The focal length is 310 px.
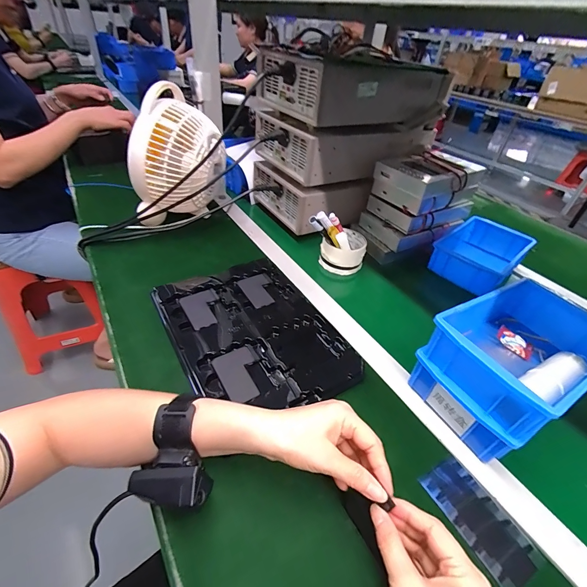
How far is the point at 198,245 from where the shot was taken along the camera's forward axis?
64.1cm

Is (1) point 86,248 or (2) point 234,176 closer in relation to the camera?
(1) point 86,248

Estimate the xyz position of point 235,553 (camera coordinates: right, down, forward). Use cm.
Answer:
(-5.2, 23.3, 28.2)

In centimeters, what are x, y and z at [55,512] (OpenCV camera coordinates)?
(-43.2, 39.7, 56.9)

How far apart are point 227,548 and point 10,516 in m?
0.512

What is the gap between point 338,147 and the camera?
1.949 feet

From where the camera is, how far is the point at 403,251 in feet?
2.112

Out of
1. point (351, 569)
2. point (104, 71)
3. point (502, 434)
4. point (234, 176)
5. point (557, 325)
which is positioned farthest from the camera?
point (104, 71)

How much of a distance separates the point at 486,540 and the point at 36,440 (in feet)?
1.411

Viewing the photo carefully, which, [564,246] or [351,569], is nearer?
[351,569]

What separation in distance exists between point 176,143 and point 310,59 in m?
0.280

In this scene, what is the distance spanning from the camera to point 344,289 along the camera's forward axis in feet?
2.123

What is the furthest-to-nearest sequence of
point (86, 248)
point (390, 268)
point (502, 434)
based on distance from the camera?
point (390, 268), point (86, 248), point (502, 434)

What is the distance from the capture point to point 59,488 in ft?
1.896

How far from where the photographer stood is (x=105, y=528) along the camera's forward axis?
559 mm

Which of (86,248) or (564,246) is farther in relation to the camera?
(564,246)

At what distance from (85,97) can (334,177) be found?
912 millimetres

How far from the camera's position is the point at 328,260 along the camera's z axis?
0.608 m

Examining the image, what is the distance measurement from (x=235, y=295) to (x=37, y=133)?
717 mm

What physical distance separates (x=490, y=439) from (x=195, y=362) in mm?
352

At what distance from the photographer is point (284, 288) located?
0.547m

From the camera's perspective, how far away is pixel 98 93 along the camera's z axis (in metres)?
0.985

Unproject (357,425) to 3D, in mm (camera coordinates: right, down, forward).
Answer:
(58, 121, 288)
